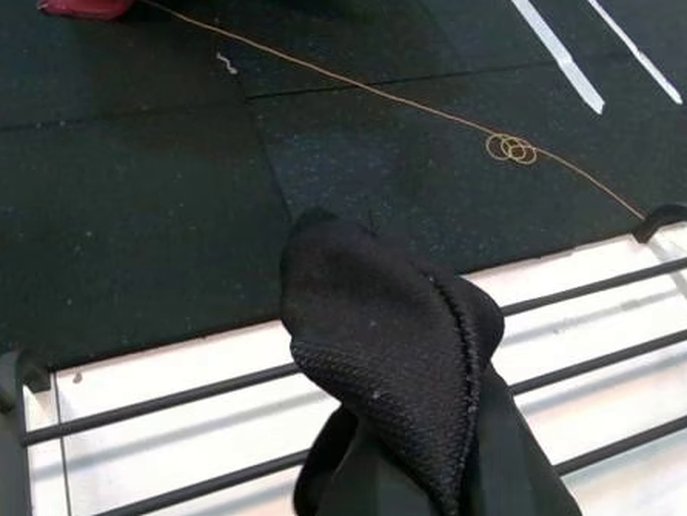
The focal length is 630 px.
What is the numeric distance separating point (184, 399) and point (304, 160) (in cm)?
48.8

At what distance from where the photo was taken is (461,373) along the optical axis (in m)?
0.072

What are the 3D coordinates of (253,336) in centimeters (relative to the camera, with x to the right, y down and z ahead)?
(-11.9, 10.6, 83.7)

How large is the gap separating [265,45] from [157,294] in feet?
1.832

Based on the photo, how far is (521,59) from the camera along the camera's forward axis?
1.247 metres

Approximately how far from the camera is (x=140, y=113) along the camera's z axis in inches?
41.23

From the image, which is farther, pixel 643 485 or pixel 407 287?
pixel 643 485

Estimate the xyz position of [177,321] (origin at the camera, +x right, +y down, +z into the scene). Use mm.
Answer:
(-217, 84, 832)

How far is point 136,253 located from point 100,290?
7.2cm

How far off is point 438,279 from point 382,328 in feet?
0.042

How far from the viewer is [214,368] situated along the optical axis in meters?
0.806

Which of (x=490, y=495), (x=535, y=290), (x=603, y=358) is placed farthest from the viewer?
(x=535, y=290)

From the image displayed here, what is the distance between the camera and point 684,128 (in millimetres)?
1181

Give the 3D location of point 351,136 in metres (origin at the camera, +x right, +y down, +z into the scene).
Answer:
(0.016, -0.205, 1.065)

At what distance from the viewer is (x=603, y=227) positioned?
100.6 cm

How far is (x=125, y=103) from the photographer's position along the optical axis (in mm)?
1055

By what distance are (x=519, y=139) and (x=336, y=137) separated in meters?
0.330

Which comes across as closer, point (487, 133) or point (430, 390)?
point (430, 390)

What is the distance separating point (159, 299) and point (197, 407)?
0.163m

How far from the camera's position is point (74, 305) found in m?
0.834

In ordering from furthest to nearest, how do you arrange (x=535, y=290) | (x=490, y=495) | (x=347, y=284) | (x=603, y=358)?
(x=535, y=290) > (x=603, y=358) > (x=347, y=284) > (x=490, y=495)

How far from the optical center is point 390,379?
0.229 ft

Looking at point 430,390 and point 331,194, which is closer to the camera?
point 430,390
